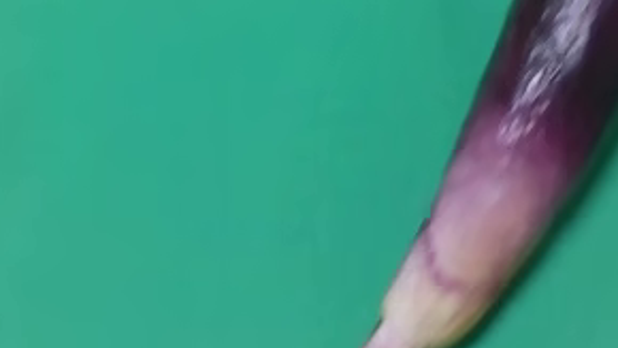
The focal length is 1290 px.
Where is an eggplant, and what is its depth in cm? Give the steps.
Pixel: (553, 92)
Opposite edges: (472, 109), (589, 161)
Size in the image = sqrt((589 - 472)^2 + (161 - 109)^2) = 128 px
Actual size ≈ 3.4 cm
Distance = focal length * actual size / size in the image = 1290 * 3.4 / 128 = 34.3 cm
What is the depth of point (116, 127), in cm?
36.4
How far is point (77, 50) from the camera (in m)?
0.367
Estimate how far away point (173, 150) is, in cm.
36.4
